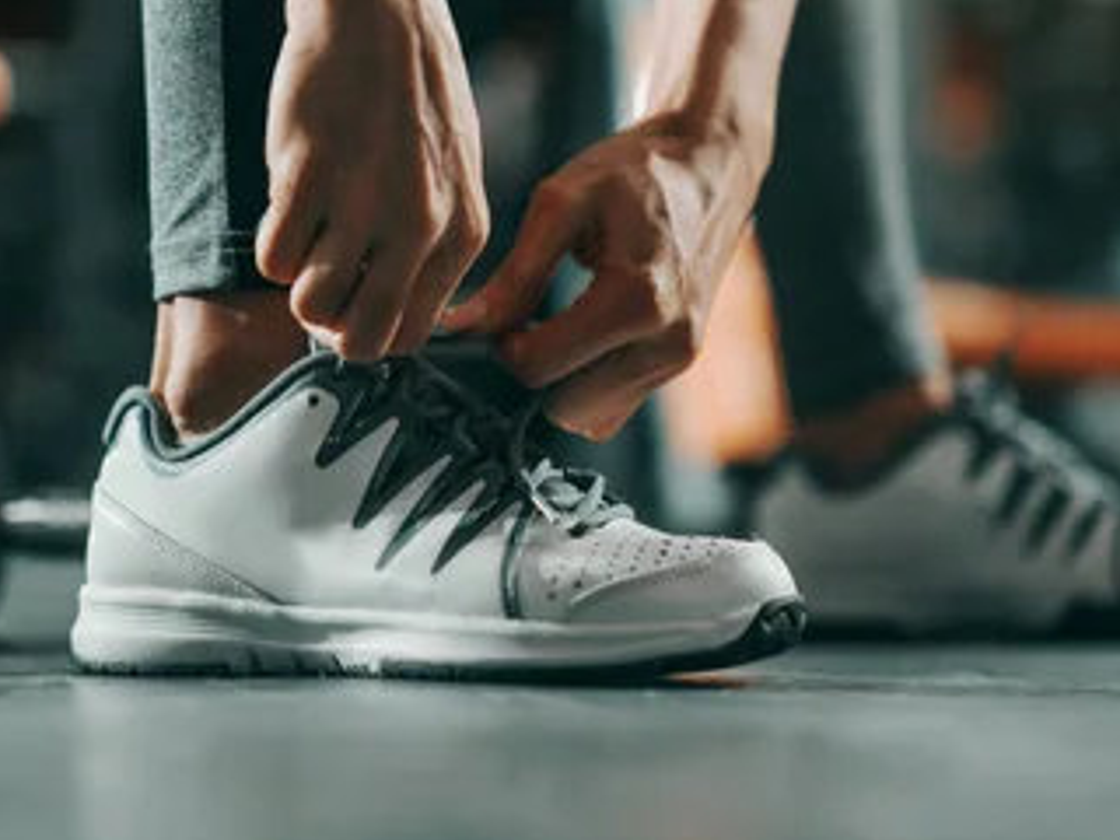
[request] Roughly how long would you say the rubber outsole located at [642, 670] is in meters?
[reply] 0.28 m, roughly.
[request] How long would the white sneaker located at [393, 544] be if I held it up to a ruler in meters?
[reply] Estimated 0.28 m.
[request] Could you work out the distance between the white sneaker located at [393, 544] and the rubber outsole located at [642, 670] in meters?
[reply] Approximately 0.11 m.
